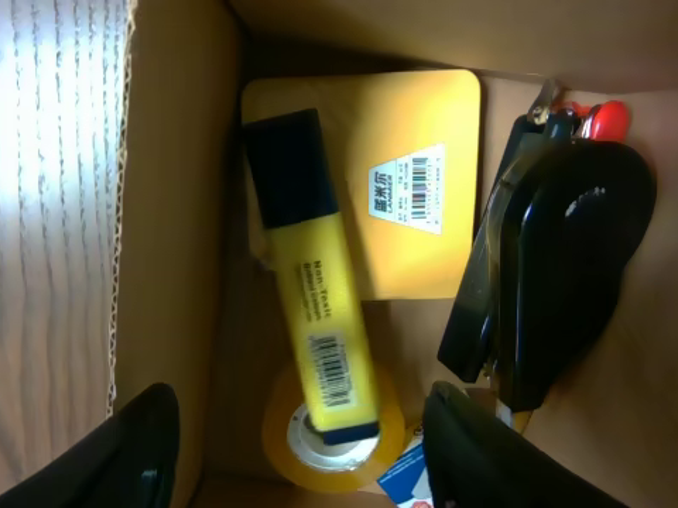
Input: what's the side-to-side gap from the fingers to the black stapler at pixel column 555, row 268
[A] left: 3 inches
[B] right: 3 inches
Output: [B]
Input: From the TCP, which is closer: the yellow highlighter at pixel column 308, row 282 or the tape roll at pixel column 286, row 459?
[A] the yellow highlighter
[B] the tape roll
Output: [A]
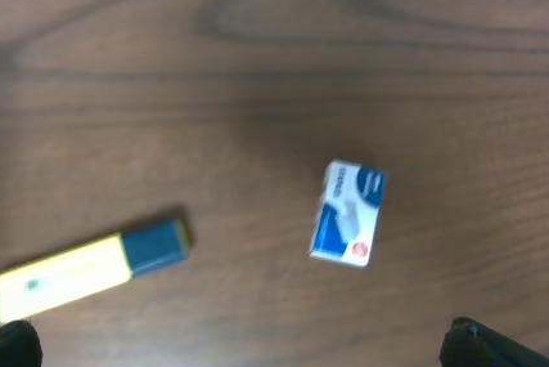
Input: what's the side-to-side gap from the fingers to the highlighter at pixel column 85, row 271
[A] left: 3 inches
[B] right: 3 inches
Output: [A]
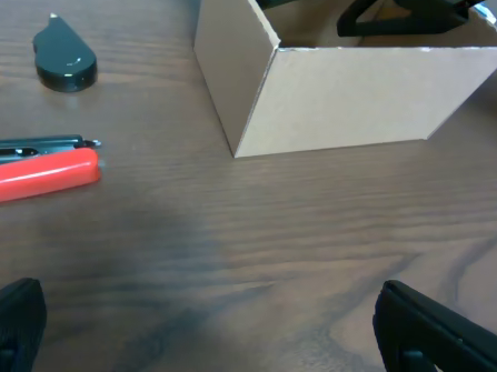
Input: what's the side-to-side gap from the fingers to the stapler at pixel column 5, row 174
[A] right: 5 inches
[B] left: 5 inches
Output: [B]
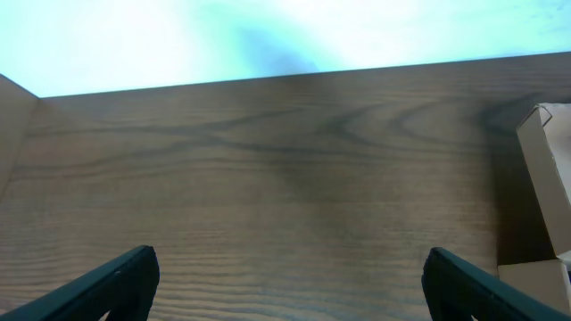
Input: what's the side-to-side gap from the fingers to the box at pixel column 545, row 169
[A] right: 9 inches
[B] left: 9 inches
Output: [A]
